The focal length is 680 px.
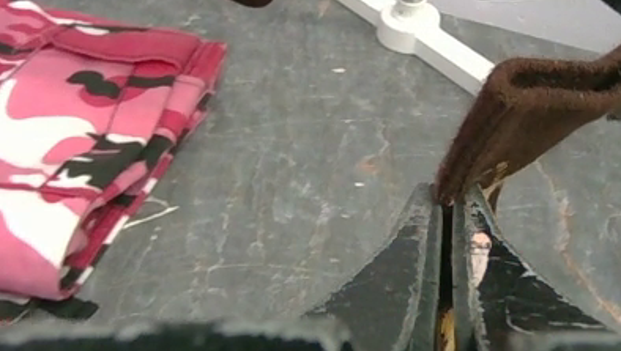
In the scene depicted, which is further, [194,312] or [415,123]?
[415,123]

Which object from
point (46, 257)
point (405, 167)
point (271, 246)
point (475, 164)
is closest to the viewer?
point (475, 164)

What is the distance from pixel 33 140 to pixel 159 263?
11.5cm

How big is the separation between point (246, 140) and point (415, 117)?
0.136 meters

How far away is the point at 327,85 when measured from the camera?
0.584 m

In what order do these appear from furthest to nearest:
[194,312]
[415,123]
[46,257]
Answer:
[415,123]
[194,312]
[46,257]

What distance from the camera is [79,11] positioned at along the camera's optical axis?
649mm

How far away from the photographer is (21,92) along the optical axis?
1.622ft

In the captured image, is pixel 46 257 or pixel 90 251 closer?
pixel 46 257

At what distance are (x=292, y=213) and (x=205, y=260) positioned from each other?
0.213ft

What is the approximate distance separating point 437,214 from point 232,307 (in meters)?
0.311

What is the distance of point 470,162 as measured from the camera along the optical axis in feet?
0.418

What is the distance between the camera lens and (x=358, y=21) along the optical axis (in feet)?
2.182

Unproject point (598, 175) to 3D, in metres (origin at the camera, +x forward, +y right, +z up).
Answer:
(0.510, 0.227, -0.002)

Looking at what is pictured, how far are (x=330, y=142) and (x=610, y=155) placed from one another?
231 mm

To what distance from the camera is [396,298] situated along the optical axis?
8.6cm

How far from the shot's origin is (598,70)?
12.9 centimetres

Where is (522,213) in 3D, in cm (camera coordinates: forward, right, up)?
(47.9, 15.3, -2.8)

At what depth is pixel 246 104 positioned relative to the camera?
55.9 centimetres

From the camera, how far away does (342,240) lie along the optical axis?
45.7 cm

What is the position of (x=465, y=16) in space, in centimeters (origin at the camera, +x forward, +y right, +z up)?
(72.2, 16.9, 17.4)

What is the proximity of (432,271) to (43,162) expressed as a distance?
400mm

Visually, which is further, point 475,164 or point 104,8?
point 104,8
